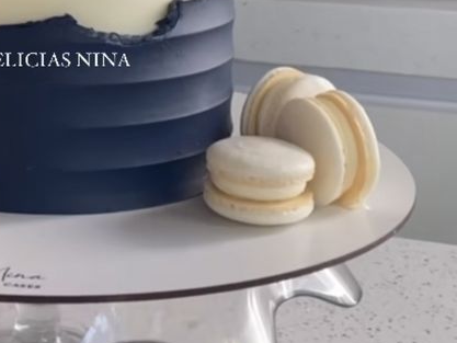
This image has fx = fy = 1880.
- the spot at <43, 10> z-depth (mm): 798
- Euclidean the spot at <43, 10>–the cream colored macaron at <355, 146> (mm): 145
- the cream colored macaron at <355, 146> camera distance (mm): 802
